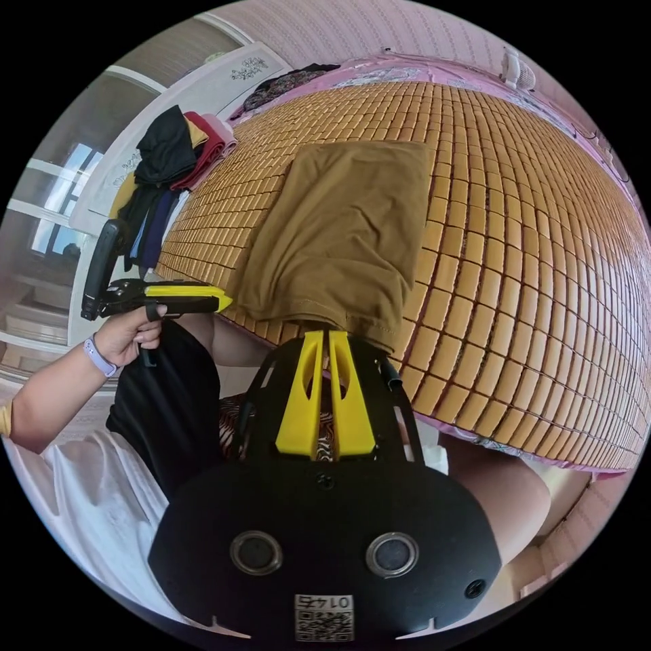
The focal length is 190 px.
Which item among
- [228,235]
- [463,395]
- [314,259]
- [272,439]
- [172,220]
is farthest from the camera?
[172,220]

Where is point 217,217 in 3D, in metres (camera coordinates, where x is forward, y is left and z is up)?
(0.279, 0.201, 0.211)

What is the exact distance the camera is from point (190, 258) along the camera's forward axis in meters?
0.30

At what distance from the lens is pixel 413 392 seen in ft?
0.45

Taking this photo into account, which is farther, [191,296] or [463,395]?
[191,296]

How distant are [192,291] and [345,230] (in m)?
0.18

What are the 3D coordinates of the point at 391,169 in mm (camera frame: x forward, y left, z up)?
(151, -69, 171)

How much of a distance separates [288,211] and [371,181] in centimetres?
10.1

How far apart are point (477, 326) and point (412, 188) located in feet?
0.46

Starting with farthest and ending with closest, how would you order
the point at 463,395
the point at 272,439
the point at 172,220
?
1. the point at 172,220
2. the point at 463,395
3. the point at 272,439

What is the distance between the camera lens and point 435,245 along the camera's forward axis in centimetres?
13.9

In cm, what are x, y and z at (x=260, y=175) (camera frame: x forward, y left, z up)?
(24.9, 11.3, 26.8)

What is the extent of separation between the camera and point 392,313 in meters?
0.14

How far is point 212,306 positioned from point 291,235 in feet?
0.40

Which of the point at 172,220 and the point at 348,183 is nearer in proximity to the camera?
the point at 348,183

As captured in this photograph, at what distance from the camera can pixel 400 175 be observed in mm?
147

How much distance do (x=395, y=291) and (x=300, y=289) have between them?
81 millimetres

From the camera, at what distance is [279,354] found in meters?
0.10

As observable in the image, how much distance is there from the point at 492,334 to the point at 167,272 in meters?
0.59

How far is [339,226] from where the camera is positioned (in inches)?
6.61

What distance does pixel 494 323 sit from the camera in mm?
114

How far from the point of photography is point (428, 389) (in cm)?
13.2
